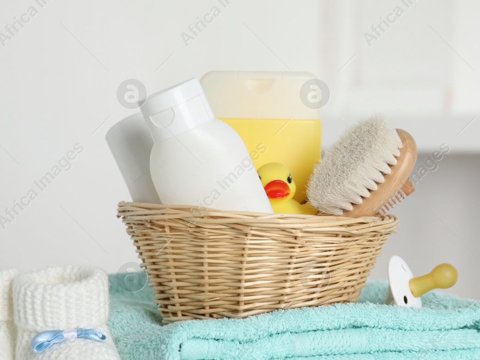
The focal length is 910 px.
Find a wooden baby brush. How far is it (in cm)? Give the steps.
Position in the image: (364, 171)
Edge pixels: (313, 206), (411, 136)
Size in pixels = √((411 - 313)² + (206 - 136)²) = 120 px
True size ≈ 9.5 cm
Distance from the camera = focal length × true size / size in pixels = 910 × 9.5 / 120 = 72.0 cm
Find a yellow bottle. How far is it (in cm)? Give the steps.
Position in the image: (268, 117)
Edge pixels: (213, 71), (317, 163)
Size in pixels = √((317 - 213)² + (163 - 71)²) = 139 px
True size ≈ 12.9 cm
Distance from the camera = focal length × true size / size in pixels = 910 × 12.9 / 139 = 84.5 cm
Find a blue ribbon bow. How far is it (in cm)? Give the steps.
Position in the image: (64, 335)
Edge pixels: (30, 342), (104, 332)
Size in pixels = √((104 - 30)² + (342 - 332)²) = 75 px
True size ≈ 5.3 cm
Distance from the camera = focal length × true size / size in pixels = 910 × 5.3 / 75 = 64.3 cm
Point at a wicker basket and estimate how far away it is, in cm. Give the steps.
Position in the image: (251, 259)
Edge pixels: (139, 256), (374, 259)
Size in pixels = √((374 - 139)² + (259 - 256)²) = 235 px
True size ≈ 18.0 cm
Distance from the camera = focal length × true size / size in pixels = 910 × 18.0 / 235 = 69.7 cm
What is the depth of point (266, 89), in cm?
84.2
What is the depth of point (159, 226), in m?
0.699
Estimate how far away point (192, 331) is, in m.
0.639
